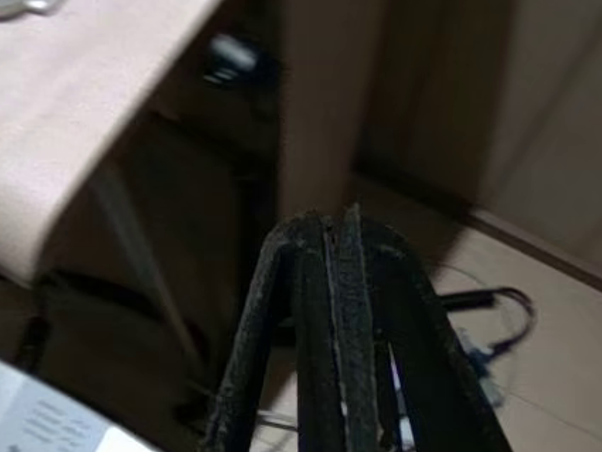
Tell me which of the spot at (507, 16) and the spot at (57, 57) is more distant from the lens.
spot at (507, 16)
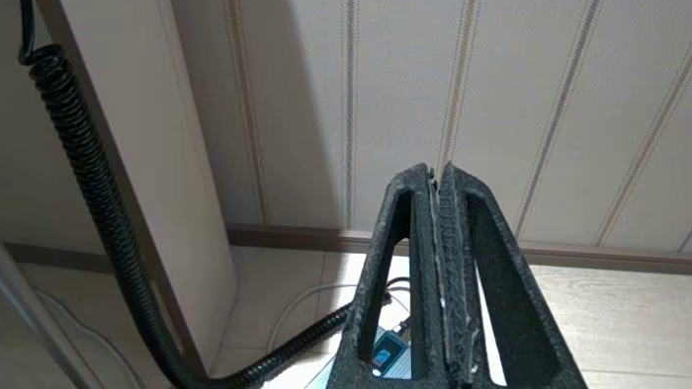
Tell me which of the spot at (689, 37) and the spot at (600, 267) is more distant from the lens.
spot at (600, 267)
